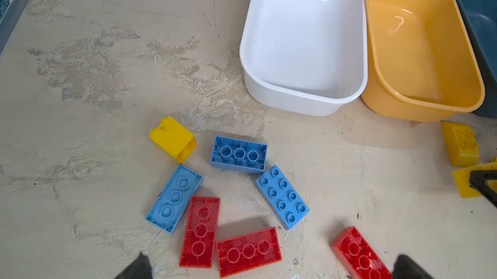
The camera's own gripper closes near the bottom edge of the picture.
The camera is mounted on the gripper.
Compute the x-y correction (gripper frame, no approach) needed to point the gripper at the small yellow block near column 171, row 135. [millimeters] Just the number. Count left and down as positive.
(111, 49)
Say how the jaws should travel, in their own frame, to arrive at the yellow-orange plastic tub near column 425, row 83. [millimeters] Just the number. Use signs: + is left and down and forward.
(-257, 41, 328)
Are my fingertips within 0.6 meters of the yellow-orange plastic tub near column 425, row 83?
yes
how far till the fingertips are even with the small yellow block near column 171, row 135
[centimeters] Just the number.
18.6
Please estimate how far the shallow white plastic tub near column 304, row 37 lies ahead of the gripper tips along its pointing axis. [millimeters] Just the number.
358
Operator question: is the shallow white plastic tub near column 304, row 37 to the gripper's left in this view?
no
